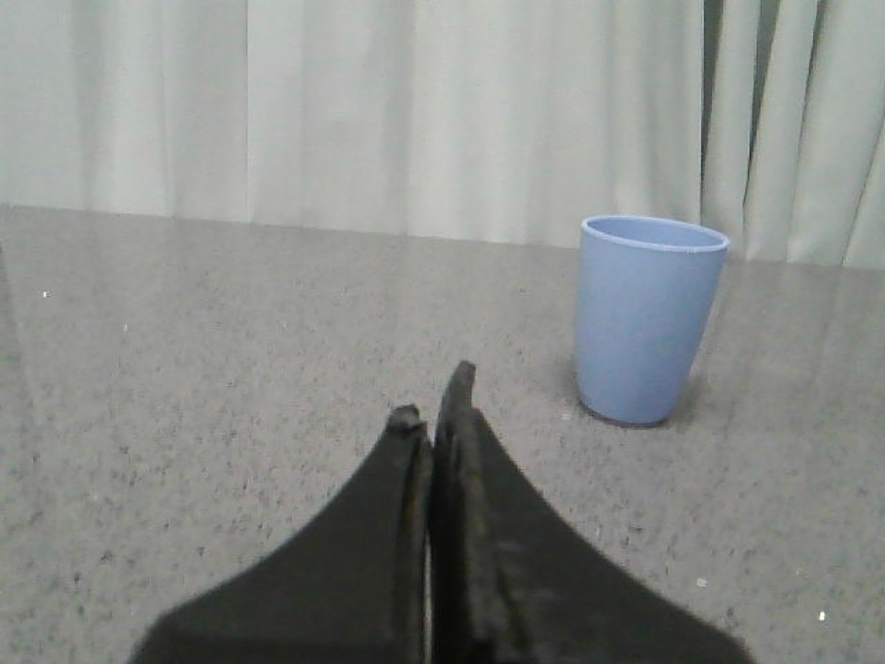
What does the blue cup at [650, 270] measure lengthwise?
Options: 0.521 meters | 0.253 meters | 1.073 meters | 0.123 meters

0.123 meters

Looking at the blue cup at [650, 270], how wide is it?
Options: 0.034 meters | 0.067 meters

0.067 meters

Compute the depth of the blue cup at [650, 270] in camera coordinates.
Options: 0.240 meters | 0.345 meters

0.345 meters

